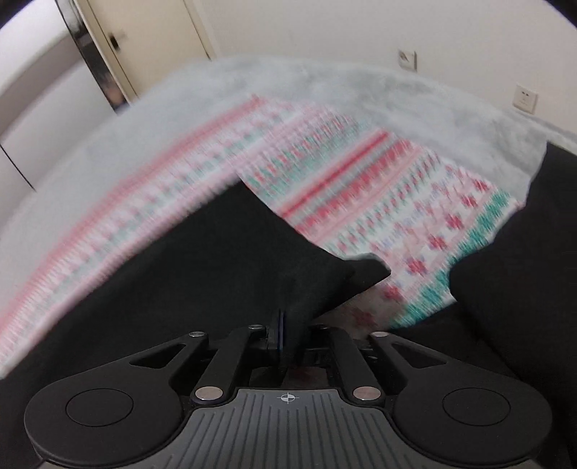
Operator: In this picture, how far from the camera is the door at (152, 36), in centimetres? A rough figure will do. Reply in plain English.
Robot: 156 centimeters or so.
Operator: What distance is the point at (265, 162) from the camera at, in centimetres? A rough figure will do. Reply in plain English.
Robot: Depth: 31 centimeters.
Operator: Depth to the patterned cloth at (361, 173), please. [centimetres] A rough figure will do. Reply in plain English.
Robot: That's 26 centimeters.
Operator: Please report the distance between the lens and the point at (159, 41). [centimetres] A rough figure will do. Reply in plain English.
Robot: Around 163 centimeters.
Operator: What's the spatial distance between the patterned cloth at (361, 173) and the point at (265, 162), in centimetres? A rough figure will do. Reply in plain English.
Robot: roughly 12 centimeters
Operator: the point at (89, 74) vs the point at (293, 460), which is further away
Reply in plain English.
Robot: The point at (89, 74), I'd say.
Operator: the depth at the point at (332, 166), in centimetres? A rough figure will do. Reply in plain English.
Robot: Around 28 centimeters.
Operator: Length of the straight line joining the door at (152, 36) and the point at (89, 74), in centimetres? A rough figure will do. Reply in plain English.
Robot: Roughly 76 centimeters.
